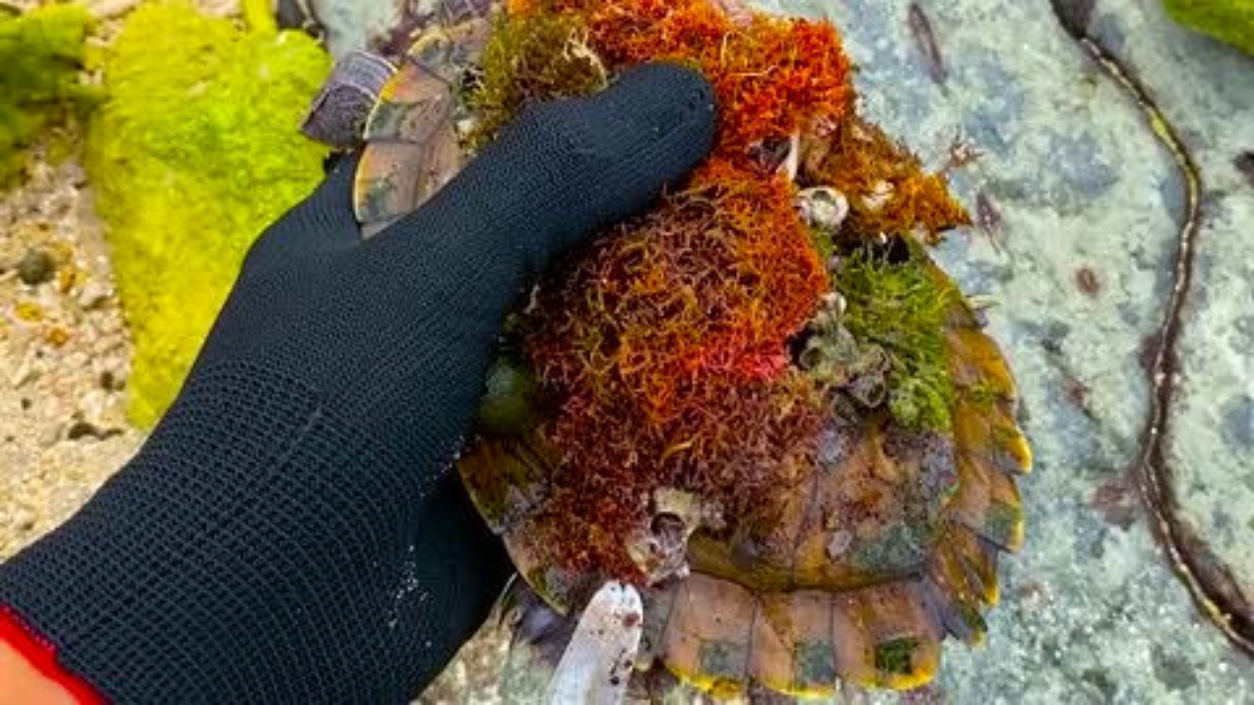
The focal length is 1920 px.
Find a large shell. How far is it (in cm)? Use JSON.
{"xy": [826, 547], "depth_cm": 47.5}
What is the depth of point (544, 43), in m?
0.45
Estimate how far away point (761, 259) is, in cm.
42.7
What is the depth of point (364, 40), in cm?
68.0
